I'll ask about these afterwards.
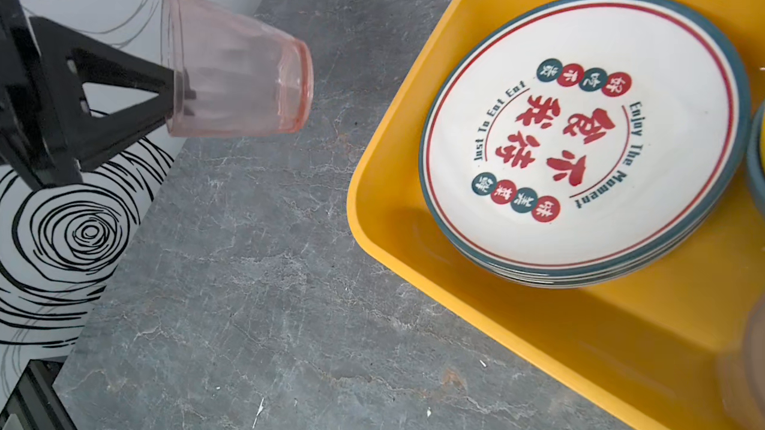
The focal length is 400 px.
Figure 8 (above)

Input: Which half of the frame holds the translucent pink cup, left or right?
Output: Left
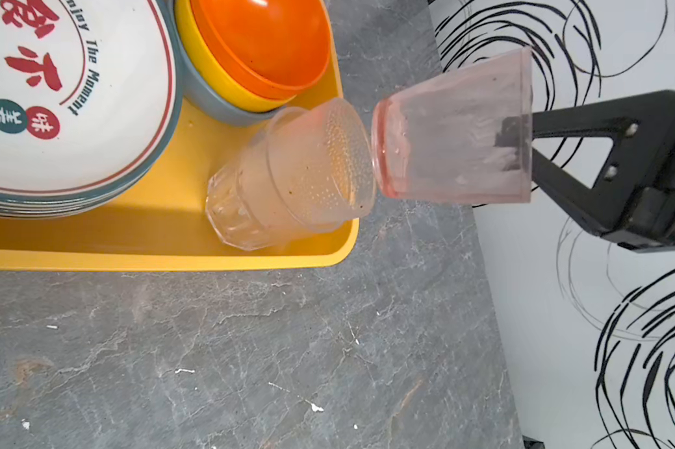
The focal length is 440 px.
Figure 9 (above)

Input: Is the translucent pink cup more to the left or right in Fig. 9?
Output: Right
